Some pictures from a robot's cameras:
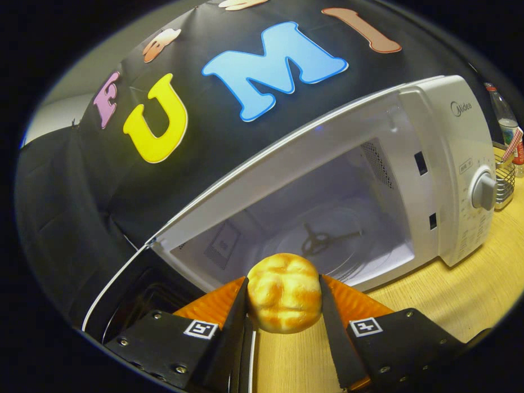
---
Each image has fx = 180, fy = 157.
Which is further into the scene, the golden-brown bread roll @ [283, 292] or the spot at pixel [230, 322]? the golden-brown bread roll @ [283, 292]
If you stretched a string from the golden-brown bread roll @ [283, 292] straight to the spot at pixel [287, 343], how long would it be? 16.3 centimeters
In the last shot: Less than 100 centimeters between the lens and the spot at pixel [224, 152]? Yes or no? yes
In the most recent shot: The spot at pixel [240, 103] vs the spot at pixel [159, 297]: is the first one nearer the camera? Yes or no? no
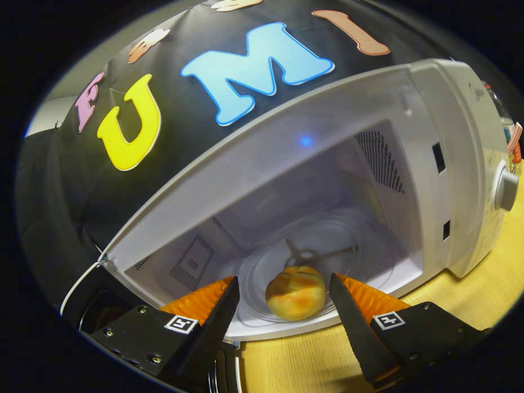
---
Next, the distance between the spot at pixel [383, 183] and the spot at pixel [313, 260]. 14.7 centimeters
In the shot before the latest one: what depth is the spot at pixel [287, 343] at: 16.6 centimeters
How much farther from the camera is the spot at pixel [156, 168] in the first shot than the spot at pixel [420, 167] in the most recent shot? 49.3 centimeters
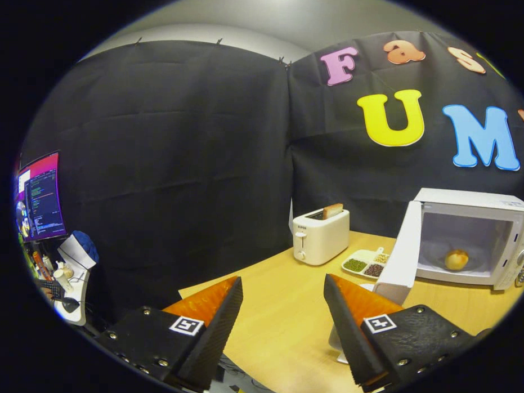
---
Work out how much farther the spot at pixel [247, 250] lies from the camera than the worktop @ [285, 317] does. 57.7 centimeters
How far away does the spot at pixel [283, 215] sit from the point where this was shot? 99.8 centimeters
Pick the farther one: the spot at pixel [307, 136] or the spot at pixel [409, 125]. the spot at pixel [307, 136]
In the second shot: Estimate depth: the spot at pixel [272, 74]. 36.2 centimeters
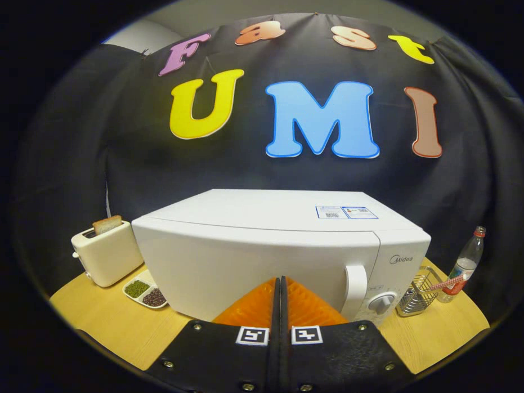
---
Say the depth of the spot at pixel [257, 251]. 16.9 centimeters
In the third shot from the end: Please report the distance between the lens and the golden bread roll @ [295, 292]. 14.1 centimeters
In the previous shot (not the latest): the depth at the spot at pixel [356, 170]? 75.0 centimeters
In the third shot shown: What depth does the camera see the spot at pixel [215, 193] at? 77.0 centimeters
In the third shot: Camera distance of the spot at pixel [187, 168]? 69.6 centimeters
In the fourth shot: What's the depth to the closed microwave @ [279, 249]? 16.4 centimeters
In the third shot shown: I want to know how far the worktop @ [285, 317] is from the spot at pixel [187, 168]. 66.8 centimeters
